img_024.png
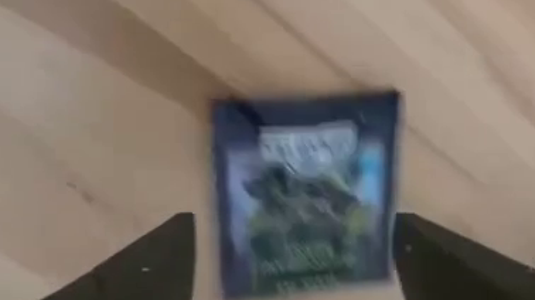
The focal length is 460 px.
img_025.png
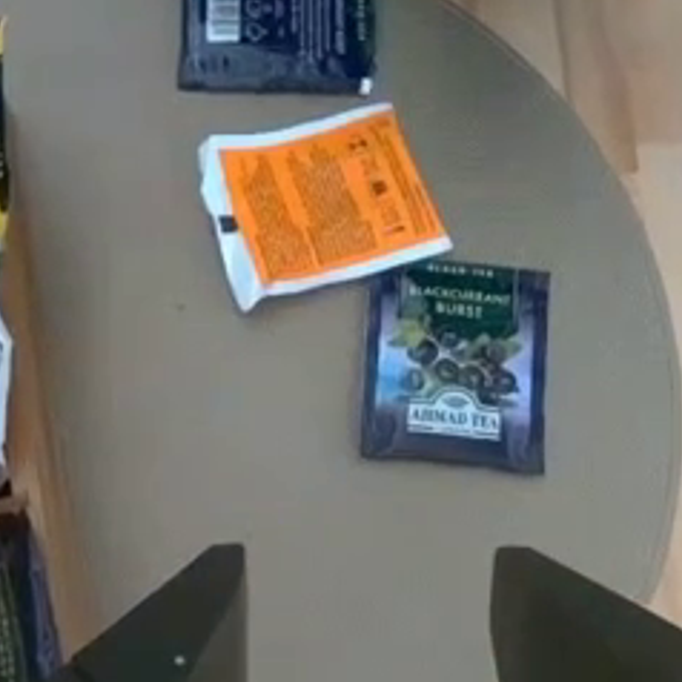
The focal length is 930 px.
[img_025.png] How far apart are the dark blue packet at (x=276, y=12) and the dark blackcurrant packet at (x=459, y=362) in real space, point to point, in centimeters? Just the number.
15.6
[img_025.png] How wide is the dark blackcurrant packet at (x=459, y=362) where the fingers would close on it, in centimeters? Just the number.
6.3
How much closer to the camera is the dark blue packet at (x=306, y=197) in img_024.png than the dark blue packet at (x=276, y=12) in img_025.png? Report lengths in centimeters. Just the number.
20.0
